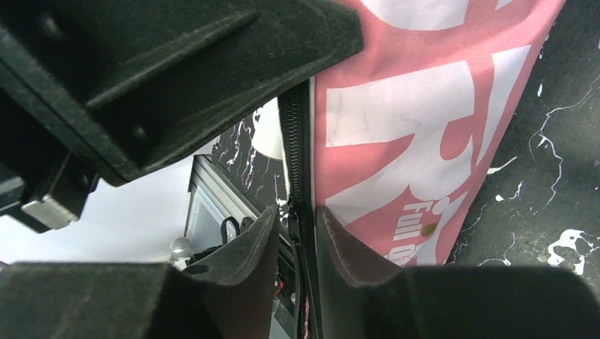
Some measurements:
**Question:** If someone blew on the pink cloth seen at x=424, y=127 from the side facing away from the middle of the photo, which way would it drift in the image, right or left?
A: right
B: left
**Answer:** B

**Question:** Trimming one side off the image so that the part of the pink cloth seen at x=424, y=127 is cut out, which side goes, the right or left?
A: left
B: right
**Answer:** B

